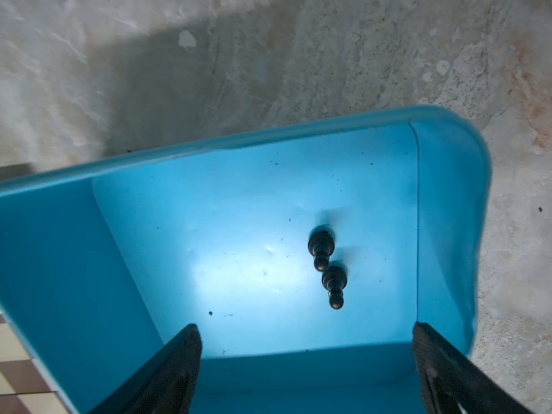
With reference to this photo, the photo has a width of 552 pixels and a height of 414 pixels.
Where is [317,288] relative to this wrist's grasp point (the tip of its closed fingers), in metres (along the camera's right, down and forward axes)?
(0.017, 0.001, 0.056)

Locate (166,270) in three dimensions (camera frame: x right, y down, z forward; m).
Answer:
(-0.069, 0.039, 0.163)

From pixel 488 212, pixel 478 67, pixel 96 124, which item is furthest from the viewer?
pixel 96 124

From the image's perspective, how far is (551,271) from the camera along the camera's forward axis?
0.124m

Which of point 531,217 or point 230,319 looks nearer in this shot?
point 531,217

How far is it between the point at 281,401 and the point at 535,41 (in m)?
0.255

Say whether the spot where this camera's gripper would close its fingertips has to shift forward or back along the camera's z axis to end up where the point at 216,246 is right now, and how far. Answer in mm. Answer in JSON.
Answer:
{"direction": "forward", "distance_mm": 57}

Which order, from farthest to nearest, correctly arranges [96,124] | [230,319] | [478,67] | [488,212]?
1. [230,319]
2. [96,124]
3. [488,212]
4. [478,67]

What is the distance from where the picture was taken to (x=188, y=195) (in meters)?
0.142

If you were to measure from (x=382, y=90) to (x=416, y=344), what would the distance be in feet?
0.348

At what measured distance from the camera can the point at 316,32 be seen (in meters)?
0.105

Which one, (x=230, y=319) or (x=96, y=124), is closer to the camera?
(x=96, y=124)

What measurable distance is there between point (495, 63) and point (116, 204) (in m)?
0.211

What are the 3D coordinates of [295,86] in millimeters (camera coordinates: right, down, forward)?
(10, -56, 115)

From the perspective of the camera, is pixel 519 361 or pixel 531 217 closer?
pixel 531 217

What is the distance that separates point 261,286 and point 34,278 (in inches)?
4.14

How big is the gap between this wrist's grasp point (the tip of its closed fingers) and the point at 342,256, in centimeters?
5.8

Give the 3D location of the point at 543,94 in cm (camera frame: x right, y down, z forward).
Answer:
(12.9, -5.1, 9.6)

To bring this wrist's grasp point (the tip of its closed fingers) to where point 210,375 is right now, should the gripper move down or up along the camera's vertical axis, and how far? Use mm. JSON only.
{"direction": "down", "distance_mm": 74}

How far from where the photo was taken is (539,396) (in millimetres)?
157

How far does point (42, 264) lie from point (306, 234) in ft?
0.409

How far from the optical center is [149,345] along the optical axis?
0.174m

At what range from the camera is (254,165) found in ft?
0.423

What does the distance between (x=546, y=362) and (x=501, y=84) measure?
0.190 metres

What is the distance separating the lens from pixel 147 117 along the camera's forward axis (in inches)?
5.22

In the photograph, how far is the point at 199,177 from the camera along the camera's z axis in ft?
0.448

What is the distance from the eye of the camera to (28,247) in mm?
116
